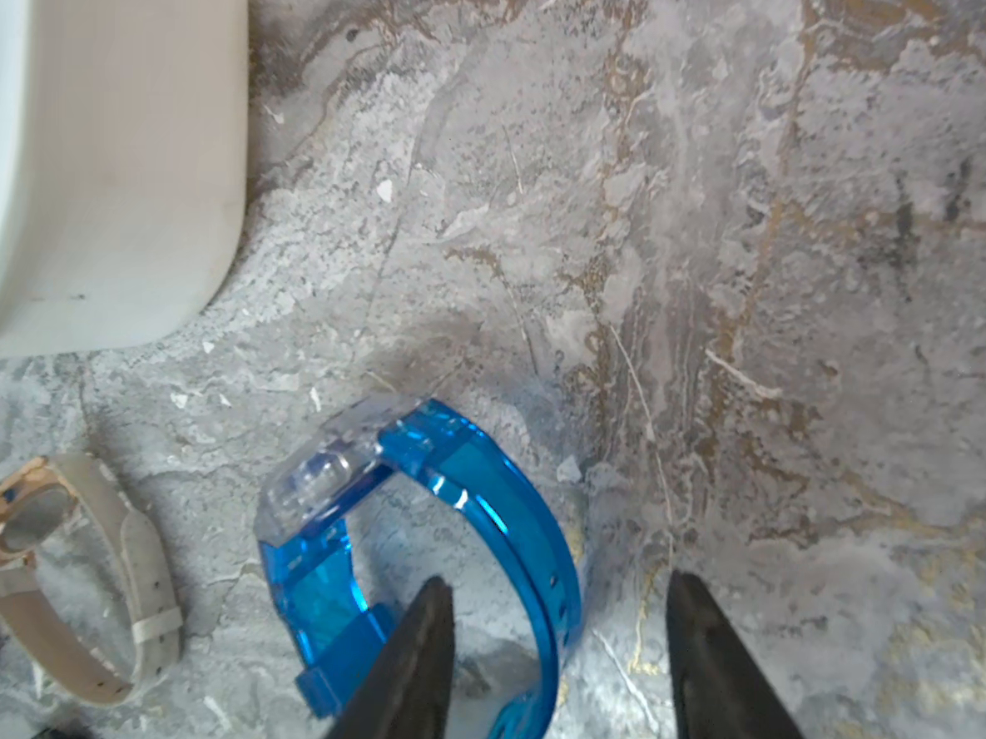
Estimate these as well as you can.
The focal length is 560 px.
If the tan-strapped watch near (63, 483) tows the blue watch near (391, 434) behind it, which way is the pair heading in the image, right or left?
left
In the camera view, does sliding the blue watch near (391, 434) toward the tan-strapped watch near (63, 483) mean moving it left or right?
left
